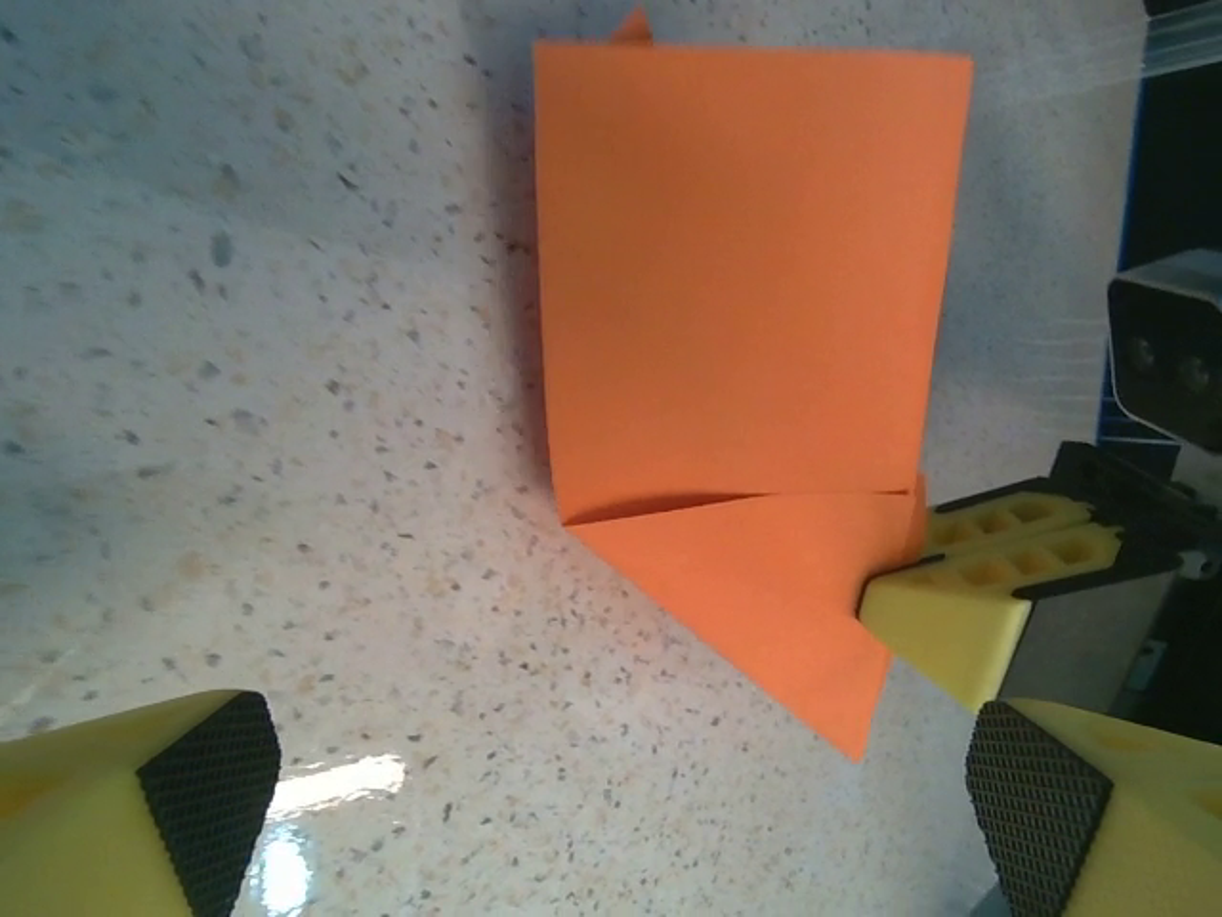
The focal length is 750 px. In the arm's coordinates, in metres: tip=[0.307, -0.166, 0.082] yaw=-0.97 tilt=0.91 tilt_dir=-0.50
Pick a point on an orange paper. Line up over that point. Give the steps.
Orange paper: pixel (749, 205)
Where the gripper would land: (338, 609)
Offset right in the picture ≈ 0.065 m
Offset up in the picture ≈ 0.078 m
Picture right, in the arm's axes = (cos(yaw), sin(yaw)) = (cos(-0.97), sin(-0.97)) = (0.565, -0.825)
Picture up, in the arm's axes = (-sin(yaw), cos(yaw)) = (0.825, 0.565)
Move = offset right × picture right + offset up × picture up = 0.065 × (0.565, -0.825) + 0.078 × (0.825, 0.565) = (0.101, -0.010) m
Goal = tip + move = (0.307, -0.166) + (0.101, -0.010) = (0.408, -0.176) m
Length of the move = √(0.101² + (-0.010)²) = 0.101 m
Lined up already (within 0.02 m)? 0.101 ≥ 0.02, so no
